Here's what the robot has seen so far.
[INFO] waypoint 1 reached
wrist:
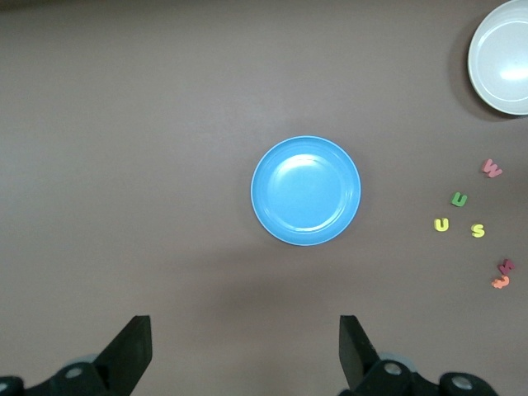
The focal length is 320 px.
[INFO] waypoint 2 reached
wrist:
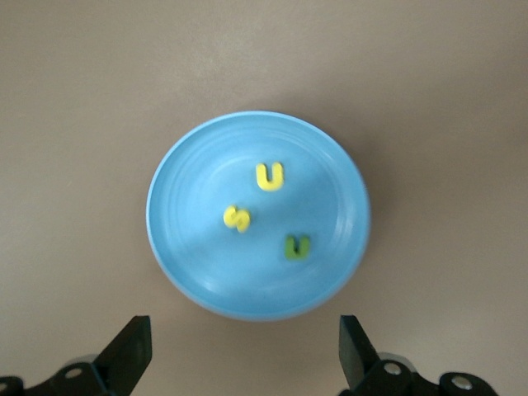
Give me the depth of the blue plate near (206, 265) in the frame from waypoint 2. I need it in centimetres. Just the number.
31.5
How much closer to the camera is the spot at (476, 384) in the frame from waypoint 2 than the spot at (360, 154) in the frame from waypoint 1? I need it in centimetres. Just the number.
50.0
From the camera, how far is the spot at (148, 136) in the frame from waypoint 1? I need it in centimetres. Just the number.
58.7
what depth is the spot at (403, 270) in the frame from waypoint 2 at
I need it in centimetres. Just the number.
32.5
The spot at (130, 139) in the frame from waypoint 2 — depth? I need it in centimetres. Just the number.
28.7
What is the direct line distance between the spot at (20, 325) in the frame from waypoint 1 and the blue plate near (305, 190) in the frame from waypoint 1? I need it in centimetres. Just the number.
61.4
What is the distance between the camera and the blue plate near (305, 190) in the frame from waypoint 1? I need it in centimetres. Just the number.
59.2
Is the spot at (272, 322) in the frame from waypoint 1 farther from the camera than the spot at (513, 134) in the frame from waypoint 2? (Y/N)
Y
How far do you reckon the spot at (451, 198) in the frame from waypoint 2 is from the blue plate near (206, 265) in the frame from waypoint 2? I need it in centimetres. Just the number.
24.4
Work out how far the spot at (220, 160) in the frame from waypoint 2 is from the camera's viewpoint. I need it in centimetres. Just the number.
28.6
